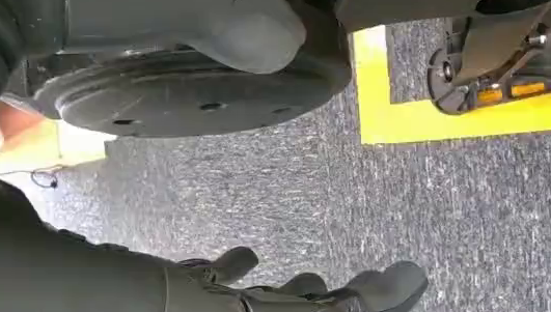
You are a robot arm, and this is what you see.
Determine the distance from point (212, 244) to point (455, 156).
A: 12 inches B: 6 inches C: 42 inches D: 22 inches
D
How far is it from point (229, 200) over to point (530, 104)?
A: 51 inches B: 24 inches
B
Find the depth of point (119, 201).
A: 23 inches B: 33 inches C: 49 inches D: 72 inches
C
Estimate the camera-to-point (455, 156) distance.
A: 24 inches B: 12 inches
A
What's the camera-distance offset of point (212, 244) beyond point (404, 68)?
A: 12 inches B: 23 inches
A
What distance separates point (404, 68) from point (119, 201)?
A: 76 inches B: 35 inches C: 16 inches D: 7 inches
B
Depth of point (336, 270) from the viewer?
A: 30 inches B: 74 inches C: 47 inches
A
